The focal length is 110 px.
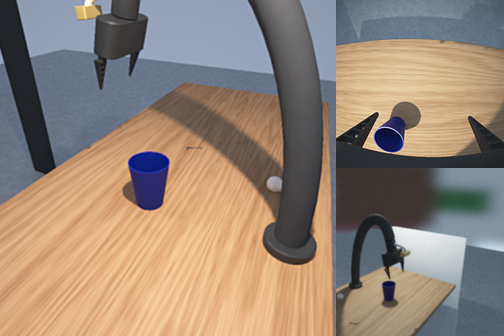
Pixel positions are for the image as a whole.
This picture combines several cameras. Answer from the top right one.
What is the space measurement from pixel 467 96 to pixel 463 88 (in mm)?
31

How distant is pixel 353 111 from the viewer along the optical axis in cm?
35.8

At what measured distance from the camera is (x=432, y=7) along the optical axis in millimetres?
1035

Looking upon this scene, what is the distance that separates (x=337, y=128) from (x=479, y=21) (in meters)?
1.555

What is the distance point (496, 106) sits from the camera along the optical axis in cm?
33.6

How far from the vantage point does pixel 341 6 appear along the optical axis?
41.71 inches

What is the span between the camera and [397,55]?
13.14 inches

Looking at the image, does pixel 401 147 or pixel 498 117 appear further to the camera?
pixel 498 117

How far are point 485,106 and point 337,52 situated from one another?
0.596 metres

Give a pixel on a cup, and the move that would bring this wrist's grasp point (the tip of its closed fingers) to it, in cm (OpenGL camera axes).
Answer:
(390,136), offset (-10.0, -12.9, -19.8)

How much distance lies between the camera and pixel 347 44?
1.104 ft

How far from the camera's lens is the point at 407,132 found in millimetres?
356

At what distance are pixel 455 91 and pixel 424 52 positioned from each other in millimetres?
156

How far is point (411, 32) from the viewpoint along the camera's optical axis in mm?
1072

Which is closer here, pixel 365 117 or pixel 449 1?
pixel 365 117

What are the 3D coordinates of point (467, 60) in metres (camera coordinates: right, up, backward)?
(0.151, 0.074, -0.327)

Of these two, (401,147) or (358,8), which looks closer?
(401,147)

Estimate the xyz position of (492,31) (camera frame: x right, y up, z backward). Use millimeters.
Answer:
(866, 637, -1027)
